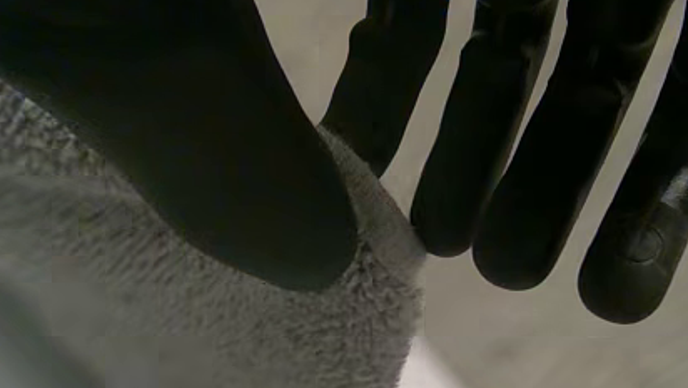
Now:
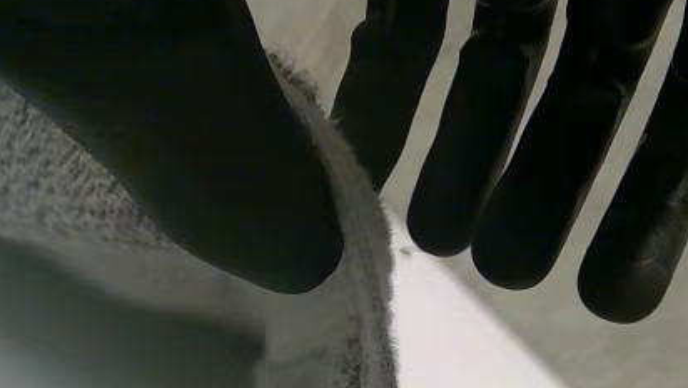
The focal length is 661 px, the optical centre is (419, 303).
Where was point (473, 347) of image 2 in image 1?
out of view
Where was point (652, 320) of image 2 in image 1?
out of view
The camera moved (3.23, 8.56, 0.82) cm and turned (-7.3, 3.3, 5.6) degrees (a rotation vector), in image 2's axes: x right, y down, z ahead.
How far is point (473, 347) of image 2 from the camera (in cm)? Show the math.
Match in image 1: out of view, so can't triangulate
Depth ~ 63.1 cm
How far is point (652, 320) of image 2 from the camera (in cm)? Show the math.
Match in image 1: out of view, so can't triangulate
Depth ~ 64.7 cm
